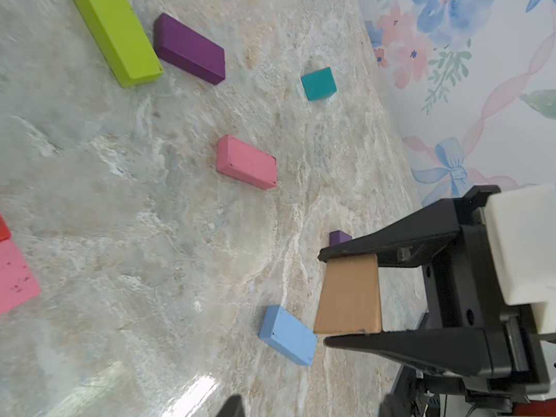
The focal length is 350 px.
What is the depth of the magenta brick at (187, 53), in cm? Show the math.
Real size ~ 3.3 cm
Opposite edges: (179, 67), (199, 33)
Size in pixels = sqrt((199 - 179)**2 + (67 - 33)**2) = 39 px
Depth = focal length * real size / size in pixels = 350 * 3.3 / 39 = 29.6 cm
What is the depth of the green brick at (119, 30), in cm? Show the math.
Real size ~ 3.1 cm
Opposite edges: (97, 43), (138, 20)
Size in pixels = sqrt((138 - 97)**2 + (43 - 20)**2) = 47 px
Depth = focal length * real size / size in pixels = 350 * 3.1 / 47 = 23.1 cm
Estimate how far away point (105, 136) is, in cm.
22.6
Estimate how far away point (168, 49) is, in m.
0.263
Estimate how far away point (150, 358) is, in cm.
22.2
